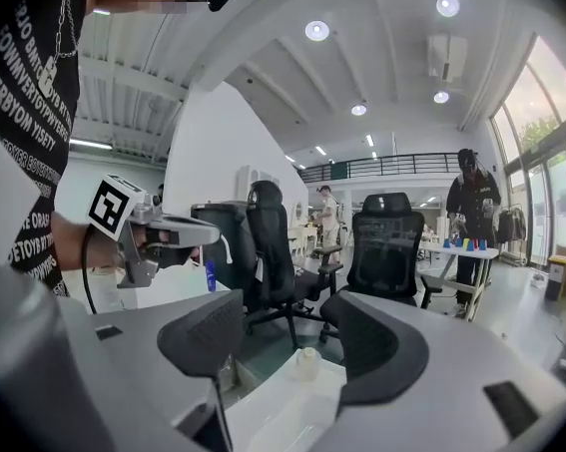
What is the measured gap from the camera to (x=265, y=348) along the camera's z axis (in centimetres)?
90.9

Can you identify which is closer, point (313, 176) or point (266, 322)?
point (266, 322)

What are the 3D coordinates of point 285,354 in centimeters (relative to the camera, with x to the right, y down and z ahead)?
(1.6, 88.5, 86.1)

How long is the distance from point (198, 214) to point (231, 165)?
1501 millimetres

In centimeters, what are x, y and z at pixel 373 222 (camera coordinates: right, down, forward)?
(68.4, -2.5, 102.8)

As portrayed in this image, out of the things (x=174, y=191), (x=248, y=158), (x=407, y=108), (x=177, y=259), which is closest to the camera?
(x=177, y=259)

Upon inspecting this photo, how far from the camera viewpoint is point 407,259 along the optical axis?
2.685ft

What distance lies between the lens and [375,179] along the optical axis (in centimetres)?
508.5

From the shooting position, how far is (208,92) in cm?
126.4

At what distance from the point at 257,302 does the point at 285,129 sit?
777.4 centimetres

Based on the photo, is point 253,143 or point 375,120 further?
point 375,120

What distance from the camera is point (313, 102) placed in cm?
527.4

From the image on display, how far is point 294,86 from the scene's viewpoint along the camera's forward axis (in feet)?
14.97

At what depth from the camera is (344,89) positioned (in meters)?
4.28

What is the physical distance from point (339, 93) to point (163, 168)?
683.4 centimetres

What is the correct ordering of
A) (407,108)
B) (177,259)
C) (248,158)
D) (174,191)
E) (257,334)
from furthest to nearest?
(407,108) → (248,158) → (174,191) → (257,334) → (177,259)

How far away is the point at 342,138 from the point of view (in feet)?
19.51

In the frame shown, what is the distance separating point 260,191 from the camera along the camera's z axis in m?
0.94

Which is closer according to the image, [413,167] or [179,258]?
[179,258]

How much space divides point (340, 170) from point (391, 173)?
2162 mm

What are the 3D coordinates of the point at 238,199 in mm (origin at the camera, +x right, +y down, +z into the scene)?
(-852, -506, 2751)

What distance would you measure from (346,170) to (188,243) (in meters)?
6.93

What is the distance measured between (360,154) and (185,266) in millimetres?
8103
